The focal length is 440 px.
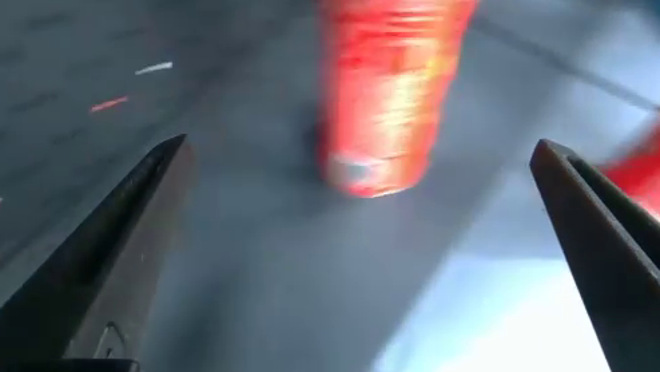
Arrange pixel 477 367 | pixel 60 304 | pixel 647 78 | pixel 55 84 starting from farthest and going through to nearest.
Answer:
pixel 647 78, pixel 477 367, pixel 55 84, pixel 60 304

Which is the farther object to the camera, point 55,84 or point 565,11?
point 565,11

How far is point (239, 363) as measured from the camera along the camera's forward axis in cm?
23.6

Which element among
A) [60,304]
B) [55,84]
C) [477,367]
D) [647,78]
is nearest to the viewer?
[60,304]

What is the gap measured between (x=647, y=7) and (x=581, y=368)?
0.301 m

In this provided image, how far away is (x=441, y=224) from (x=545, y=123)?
111mm

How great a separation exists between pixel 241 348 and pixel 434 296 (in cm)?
11.1

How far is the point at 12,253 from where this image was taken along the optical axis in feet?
0.695

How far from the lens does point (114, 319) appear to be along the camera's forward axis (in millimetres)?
78

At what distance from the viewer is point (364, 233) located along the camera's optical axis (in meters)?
0.268

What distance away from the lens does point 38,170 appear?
7.78 inches

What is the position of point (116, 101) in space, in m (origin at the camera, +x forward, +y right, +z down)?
(0.212, -0.104, -0.041)

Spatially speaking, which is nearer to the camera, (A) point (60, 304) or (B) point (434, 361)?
(A) point (60, 304)

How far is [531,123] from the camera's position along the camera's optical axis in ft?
1.006

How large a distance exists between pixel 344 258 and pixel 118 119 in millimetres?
143

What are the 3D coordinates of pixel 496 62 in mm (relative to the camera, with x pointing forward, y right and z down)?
(332, 125, -93)

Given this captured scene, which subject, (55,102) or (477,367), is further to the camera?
(477,367)

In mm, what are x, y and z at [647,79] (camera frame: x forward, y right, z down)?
(325, 234, -79)

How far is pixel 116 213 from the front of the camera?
0.090 meters

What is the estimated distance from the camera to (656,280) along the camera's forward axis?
76mm

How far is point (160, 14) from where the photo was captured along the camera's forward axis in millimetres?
207

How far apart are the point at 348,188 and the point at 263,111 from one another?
8.3 cm

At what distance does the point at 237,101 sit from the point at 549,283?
0.219 m
